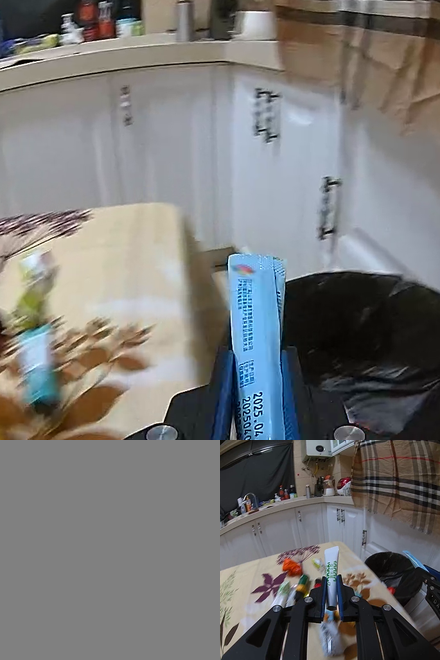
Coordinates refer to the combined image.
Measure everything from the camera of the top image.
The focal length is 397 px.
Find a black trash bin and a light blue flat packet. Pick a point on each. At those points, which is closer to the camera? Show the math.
Black trash bin: at (418, 324), depth ≈ 41.9 cm
Light blue flat packet: at (257, 324), depth ≈ 12.8 cm
Depths: 12.8 < 41.9
Closer to the camera: light blue flat packet
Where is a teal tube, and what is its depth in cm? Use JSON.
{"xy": [38, 355], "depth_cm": 20.7}
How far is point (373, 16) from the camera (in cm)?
38.8
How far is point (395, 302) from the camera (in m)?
0.43
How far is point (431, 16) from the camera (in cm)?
30.1
